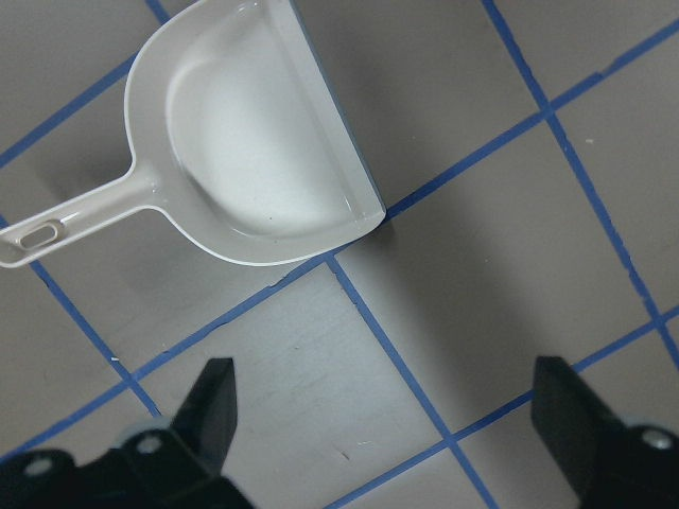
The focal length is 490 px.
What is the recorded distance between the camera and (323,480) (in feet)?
1.652

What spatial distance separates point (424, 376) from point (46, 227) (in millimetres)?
376

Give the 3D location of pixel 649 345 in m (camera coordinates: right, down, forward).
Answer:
(0.297, 0.090, 0.476)

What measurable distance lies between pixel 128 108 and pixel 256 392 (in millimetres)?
290

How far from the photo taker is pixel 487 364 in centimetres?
48.2

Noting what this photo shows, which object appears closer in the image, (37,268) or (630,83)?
(630,83)

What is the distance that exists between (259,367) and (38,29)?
37.9 centimetres

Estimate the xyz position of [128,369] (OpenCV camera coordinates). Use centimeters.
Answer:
(-21.7, 11.7, 49.4)

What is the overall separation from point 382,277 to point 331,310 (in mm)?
59

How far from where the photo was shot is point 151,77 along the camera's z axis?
42.6cm

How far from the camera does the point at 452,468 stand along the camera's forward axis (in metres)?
0.498

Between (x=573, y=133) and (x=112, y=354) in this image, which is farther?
(x=112, y=354)

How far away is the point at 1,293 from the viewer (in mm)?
487

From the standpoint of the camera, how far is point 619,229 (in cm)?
46.3

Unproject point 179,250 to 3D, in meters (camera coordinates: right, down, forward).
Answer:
(-0.159, -0.002, 0.475)

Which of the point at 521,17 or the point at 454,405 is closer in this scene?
the point at 521,17

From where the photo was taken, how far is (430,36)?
443 millimetres

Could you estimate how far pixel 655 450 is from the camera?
94mm

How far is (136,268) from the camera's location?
479 millimetres

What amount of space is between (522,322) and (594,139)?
0.603ft

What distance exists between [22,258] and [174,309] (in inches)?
5.42
